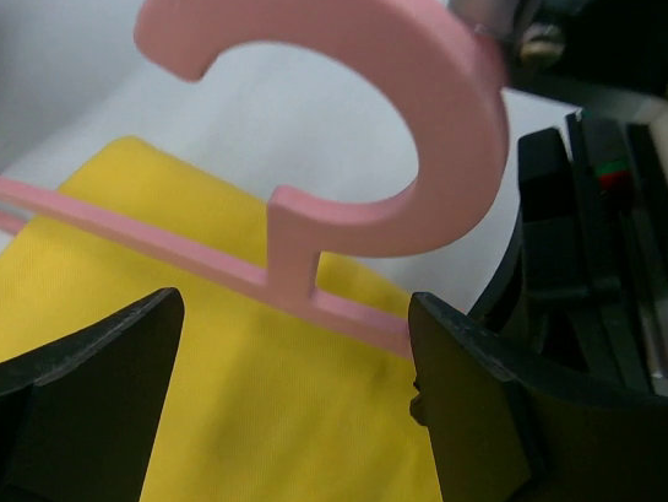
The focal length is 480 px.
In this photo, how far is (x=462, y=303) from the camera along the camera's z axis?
0.31m

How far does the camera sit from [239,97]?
1.128ft

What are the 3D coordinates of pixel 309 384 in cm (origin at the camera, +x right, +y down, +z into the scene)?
(-1.4, 7.4, 26.5)

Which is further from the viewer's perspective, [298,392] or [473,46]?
[298,392]

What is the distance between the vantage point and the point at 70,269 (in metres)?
0.27

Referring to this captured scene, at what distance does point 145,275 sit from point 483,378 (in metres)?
0.23

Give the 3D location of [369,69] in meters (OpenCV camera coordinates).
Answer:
(0.006, -0.031, 0.082)

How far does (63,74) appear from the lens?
32.9 cm

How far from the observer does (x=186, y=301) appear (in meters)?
0.27

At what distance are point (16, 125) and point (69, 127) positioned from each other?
34mm

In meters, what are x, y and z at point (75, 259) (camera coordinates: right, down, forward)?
(-0.151, 0.005, 0.271)

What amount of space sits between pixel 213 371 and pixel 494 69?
0.740 ft

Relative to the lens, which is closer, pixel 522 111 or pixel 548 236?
pixel 548 236

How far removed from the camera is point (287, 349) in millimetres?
271

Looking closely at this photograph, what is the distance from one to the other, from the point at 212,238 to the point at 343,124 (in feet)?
0.43

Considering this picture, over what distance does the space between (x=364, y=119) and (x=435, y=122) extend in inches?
10.90

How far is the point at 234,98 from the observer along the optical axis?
0.34 m

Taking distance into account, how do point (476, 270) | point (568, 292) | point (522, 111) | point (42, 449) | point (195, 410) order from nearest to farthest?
point (42, 449) < point (568, 292) < point (195, 410) < point (476, 270) < point (522, 111)

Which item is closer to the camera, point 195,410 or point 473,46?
point 473,46

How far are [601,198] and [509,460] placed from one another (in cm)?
6.3

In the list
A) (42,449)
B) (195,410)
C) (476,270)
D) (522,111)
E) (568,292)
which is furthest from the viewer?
(522,111)

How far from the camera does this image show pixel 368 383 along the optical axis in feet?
0.88

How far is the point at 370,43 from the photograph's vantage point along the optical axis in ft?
0.26
